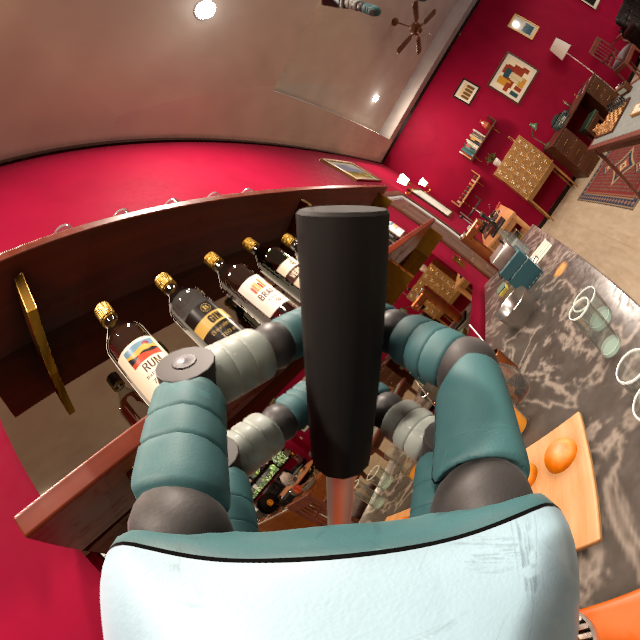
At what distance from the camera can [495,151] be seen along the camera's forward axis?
399.8 cm

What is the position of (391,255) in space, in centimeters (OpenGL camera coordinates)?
(24.3, 22.0, -98.8)

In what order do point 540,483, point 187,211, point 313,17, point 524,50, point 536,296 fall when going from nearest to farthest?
point 540,483, point 187,211, point 536,296, point 313,17, point 524,50

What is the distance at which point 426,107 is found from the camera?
4217 millimetres

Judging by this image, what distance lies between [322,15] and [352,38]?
677 mm

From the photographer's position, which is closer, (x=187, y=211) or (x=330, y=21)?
(x=187, y=211)

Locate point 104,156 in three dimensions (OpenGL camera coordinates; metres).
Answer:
(-1.091, 0.827, -1.087)

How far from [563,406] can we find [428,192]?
5.280m

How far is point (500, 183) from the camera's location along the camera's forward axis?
419.9 centimetres

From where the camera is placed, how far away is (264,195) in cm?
86.0

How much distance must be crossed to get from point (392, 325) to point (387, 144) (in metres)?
5.723

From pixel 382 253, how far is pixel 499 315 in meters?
1.265

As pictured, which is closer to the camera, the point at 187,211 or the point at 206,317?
the point at 206,317

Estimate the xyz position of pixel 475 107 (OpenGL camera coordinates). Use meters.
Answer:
(2.693, 3.680, -3.804)

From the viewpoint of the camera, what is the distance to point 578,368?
0.531 metres

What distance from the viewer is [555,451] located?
15.57 inches

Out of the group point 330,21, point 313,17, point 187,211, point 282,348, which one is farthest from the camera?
point 330,21

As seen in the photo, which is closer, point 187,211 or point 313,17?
point 187,211

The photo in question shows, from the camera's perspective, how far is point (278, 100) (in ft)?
6.797

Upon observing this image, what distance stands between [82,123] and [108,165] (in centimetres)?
39.3

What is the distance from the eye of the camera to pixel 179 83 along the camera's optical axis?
128.9 cm

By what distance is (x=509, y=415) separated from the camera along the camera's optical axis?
50mm

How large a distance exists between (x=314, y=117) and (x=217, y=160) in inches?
65.01
